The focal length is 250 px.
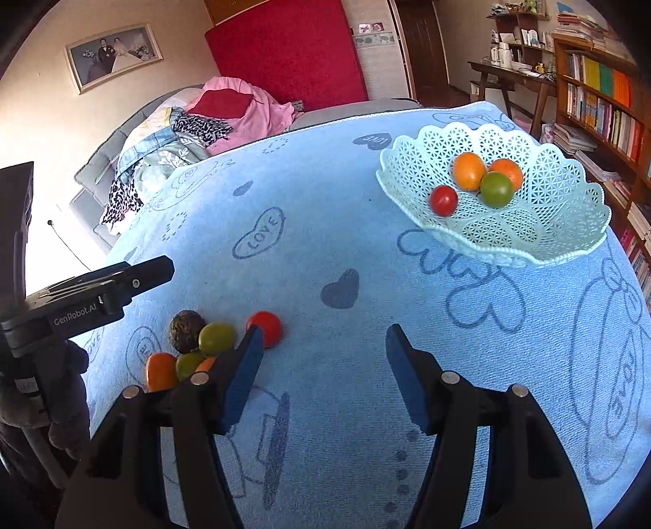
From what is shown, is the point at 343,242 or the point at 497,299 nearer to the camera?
the point at 497,299

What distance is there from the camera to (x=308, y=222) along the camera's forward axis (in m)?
0.263

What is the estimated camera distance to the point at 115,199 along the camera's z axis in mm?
1143

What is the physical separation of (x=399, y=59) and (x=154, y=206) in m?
3.353

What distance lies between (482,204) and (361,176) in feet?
0.488

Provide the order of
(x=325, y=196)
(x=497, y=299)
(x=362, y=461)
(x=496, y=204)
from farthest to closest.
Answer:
(x=325, y=196) > (x=496, y=204) > (x=497, y=299) > (x=362, y=461)

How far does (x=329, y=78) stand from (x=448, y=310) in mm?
3104

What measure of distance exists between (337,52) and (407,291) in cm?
308.4

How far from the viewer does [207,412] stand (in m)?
0.062

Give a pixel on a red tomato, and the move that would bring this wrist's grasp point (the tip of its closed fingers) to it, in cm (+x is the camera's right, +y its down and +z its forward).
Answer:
(444, 200), offset (10.5, -9.4, 6.5)

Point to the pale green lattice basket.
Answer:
(570, 228)

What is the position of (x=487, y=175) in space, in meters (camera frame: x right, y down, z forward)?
(0.153, -0.085, 0.184)

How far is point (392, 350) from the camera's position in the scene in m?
0.107

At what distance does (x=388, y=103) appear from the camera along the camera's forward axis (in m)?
1.684

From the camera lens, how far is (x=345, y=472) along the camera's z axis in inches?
4.41

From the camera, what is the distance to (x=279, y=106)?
72.81 inches

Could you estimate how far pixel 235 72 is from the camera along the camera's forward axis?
7.832 feet

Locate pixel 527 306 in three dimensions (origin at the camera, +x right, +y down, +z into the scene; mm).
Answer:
(146, 28, 132)

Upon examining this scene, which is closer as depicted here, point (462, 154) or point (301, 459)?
point (301, 459)
